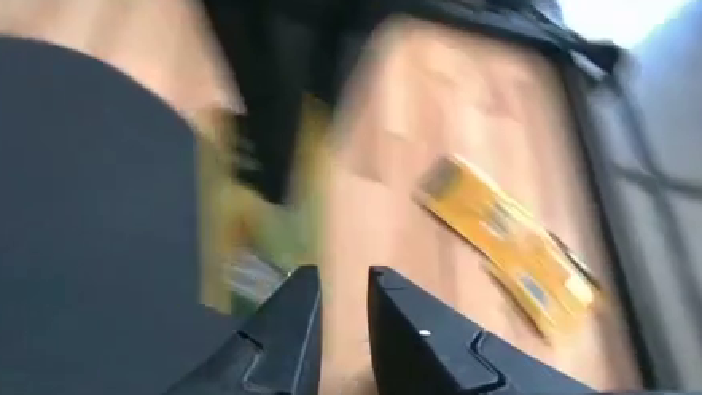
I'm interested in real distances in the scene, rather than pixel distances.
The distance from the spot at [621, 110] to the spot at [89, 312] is 2187 millimeters.
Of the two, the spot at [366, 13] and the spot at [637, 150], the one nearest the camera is the spot at [366, 13].
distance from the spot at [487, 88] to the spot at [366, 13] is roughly 374 millimeters
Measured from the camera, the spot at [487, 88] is 497 millimeters away.
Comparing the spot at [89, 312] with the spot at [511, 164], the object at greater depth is the spot at [511, 164].
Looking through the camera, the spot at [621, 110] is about 2078 millimeters away.
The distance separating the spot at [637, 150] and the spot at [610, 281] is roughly 1790 millimeters.
